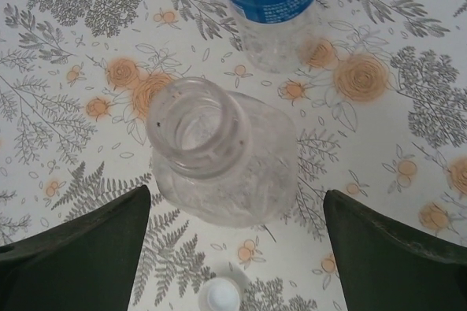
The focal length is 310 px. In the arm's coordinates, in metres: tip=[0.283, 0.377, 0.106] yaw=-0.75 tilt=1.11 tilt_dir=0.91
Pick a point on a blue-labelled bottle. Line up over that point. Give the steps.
Blue-labelled bottle: at (272, 4)
Going straight down, the gripper lands at: (259, 209)
Offset right in the image ~ 0.019 m
Offset up in the image ~ 0.105 m
Image right, in the arm's axes = (cos(yaw), sin(yaw)) = (cos(-0.75), sin(-0.75)) = (0.732, -0.682)
Image up, in the arm's axes = (-sin(yaw), cos(yaw)) = (0.682, 0.732)
Move = offset right * image right + offset up * image up = 0.019 * (0.732, -0.682) + 0.105 * (0.682, 0.732) = (0.086, 0.064) m
Goal = tip + move = (0.283, 0.377) + (0.086, 0.064) = (0.369, 0.441) m
Length of the move = sqrt(0.086**2 + 0.064**2) = 0.107 m
Lined up before moving (within 0.02 m)? 0.107 >= 0.02, so no
